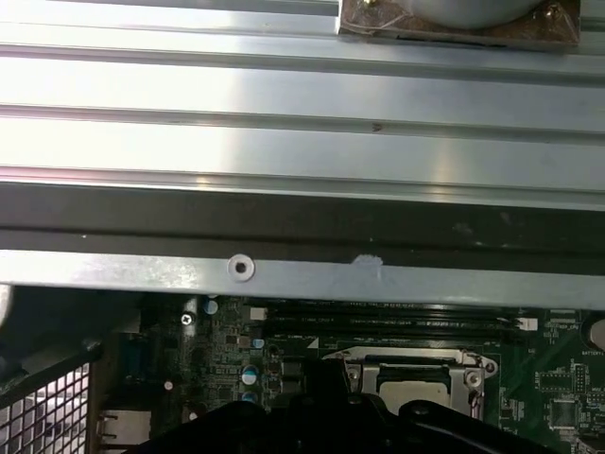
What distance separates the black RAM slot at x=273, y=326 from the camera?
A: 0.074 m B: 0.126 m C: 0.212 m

C

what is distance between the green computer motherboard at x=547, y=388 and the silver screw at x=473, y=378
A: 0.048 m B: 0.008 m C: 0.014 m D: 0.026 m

A

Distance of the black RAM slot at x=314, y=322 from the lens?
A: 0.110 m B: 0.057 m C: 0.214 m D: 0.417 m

C

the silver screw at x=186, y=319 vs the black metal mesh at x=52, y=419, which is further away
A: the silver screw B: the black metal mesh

A

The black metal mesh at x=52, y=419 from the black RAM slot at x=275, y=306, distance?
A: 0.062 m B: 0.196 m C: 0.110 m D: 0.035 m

C

